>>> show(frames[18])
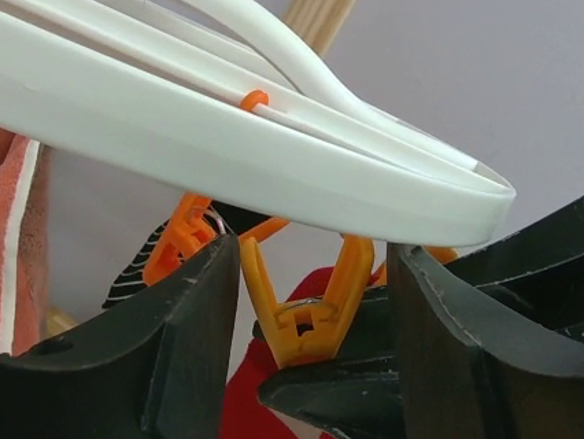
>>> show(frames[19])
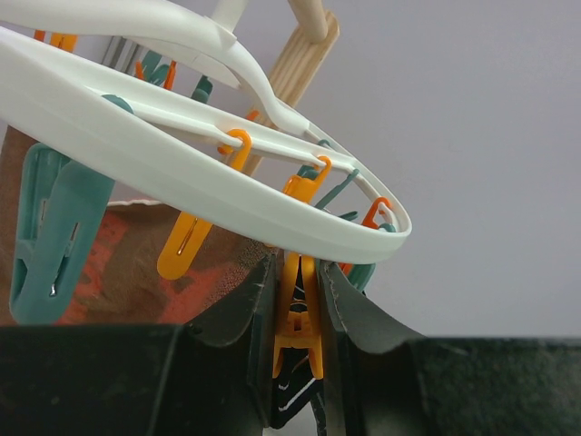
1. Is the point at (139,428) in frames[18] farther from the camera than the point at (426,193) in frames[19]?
Nope.
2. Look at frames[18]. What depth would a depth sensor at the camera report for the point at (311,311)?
Roughly 5.8 inches.
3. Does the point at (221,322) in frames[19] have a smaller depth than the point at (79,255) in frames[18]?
Yep.
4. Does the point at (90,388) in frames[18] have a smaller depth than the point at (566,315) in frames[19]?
Yep.
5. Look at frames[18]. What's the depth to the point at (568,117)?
Roughly 19.2 inches.
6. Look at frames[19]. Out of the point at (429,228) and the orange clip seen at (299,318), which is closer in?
The orange clip seen at (299,318).
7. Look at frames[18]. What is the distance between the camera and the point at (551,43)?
Roughly 18.8 inches.
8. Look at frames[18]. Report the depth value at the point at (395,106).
Roughly 20.9 inches.
